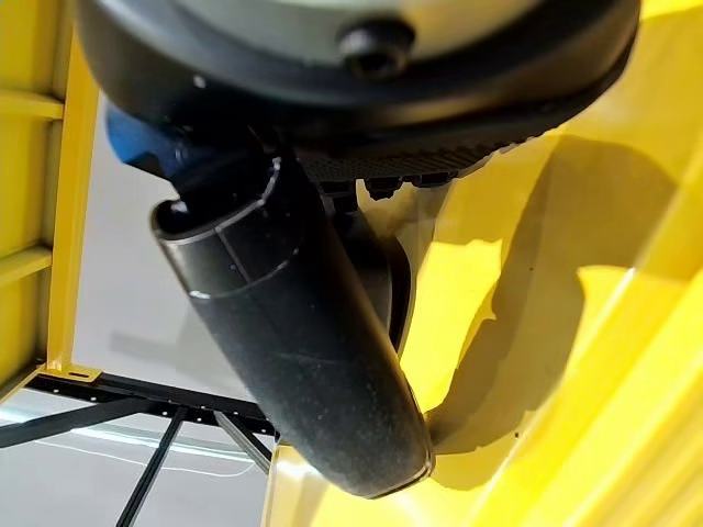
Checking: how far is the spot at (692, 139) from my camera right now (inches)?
2.9

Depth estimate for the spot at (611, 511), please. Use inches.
3.1

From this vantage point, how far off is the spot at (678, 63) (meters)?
0.076

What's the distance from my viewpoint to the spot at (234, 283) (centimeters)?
5.2

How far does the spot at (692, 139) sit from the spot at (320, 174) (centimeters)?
8.4

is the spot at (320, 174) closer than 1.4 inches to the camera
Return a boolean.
False

